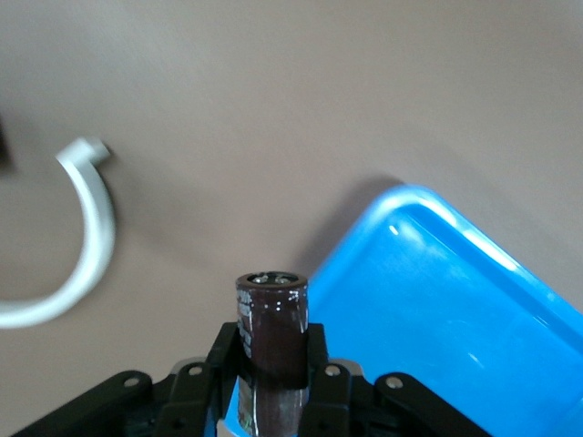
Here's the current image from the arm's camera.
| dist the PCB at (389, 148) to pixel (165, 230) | PCB not found |
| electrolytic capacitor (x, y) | (271, 314) |
